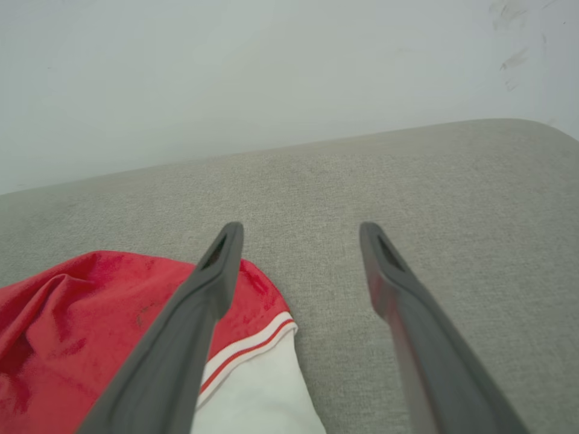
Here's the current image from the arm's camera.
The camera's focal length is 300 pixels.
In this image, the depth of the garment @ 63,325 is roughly 8.3in.
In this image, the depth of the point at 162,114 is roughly 23.2in.
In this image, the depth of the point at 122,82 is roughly 21.8in.
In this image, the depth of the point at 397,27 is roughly 19.2in.
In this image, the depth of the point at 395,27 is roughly 19.2in.
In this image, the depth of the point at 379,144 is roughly 15.6in.
